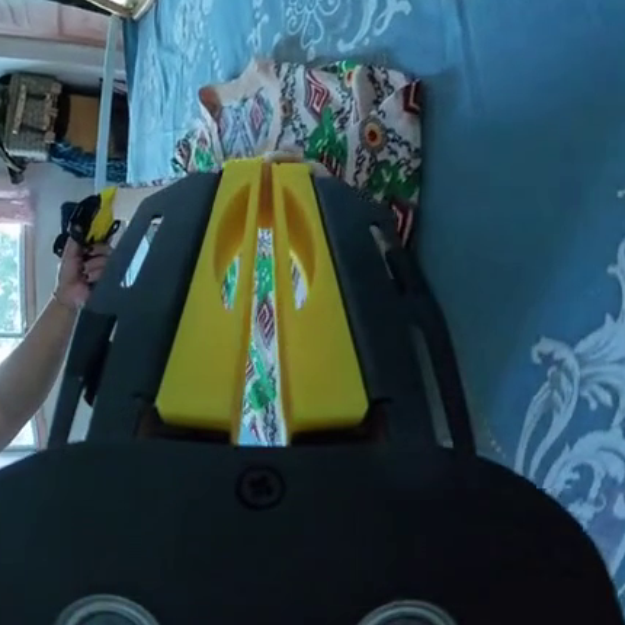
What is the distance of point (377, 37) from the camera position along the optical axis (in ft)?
0.868

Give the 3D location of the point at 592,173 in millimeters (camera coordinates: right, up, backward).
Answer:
(138, 55, -166)

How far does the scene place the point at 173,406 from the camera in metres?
0.067

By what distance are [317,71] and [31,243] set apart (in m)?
3.601

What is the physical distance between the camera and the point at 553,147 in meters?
0.180

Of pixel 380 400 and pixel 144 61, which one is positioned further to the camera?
pixel 144 61

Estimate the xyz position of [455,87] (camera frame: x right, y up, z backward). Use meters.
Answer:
(0.094, 0.133, -0.220)

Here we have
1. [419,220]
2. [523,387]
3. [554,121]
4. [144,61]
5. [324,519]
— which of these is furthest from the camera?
[144,61]

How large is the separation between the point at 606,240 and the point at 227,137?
494mm

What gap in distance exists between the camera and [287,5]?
35.7 centimetres

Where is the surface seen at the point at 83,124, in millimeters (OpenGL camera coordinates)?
(-1610, 1224, -2323)

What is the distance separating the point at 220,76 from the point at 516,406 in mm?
569

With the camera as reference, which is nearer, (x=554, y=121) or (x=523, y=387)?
(x=554, y=121)

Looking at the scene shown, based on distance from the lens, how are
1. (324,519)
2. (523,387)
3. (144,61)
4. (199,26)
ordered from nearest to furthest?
1. (324,519)
2. (523,387)
3. (199,26)
4. (144,61)

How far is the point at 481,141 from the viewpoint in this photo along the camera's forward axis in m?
0.214

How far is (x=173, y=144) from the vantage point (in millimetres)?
754

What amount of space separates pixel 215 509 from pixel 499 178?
0.722 feet

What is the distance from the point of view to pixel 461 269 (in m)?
0.245

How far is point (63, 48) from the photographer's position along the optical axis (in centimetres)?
175.3

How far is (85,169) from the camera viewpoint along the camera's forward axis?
2.632m

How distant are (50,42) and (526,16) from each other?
263.3 centimetres

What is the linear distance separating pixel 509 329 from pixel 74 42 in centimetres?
262.6

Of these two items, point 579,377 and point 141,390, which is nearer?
point 141,390
